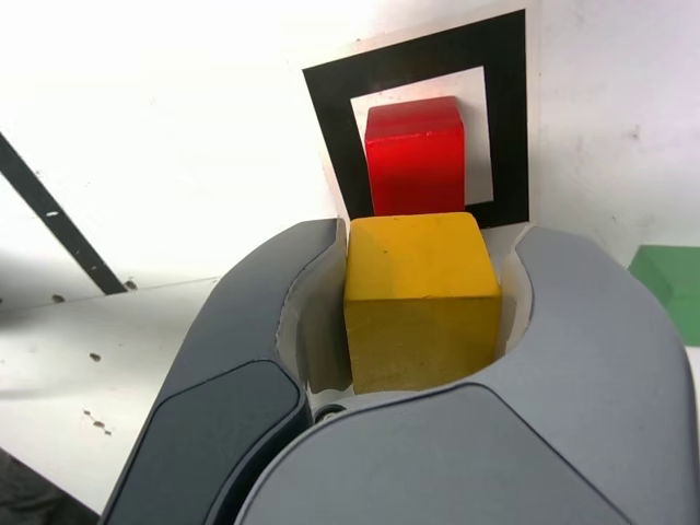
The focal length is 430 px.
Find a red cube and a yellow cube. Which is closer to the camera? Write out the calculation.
Red cube: at (416, 155), depth ≈ 17.5 cm
Yellow cube: at (418, 296), depth ≈ 10.5 cm
Depths: 10.5 < 17.5
Closer: yellow cube
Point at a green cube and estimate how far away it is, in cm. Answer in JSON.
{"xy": [669, 279], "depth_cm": 21.6}
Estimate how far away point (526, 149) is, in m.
0.21
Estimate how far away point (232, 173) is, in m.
0.23
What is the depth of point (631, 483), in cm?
4.9
